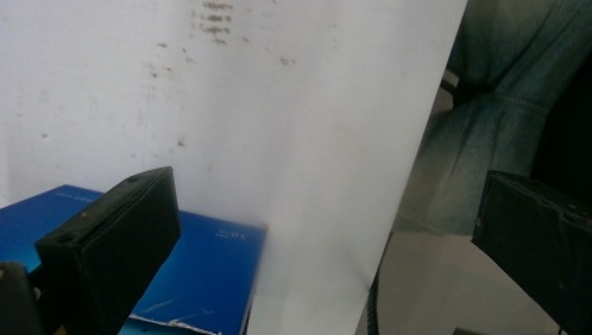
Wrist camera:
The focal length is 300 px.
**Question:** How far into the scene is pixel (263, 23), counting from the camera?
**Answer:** 30.0cm.

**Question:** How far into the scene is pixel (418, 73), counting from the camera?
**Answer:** 31.0cm.

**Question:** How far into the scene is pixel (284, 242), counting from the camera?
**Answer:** 36.6cm.

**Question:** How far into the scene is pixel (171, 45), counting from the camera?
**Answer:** 30.8cm.

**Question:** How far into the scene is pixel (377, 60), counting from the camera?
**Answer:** 30.7cm.

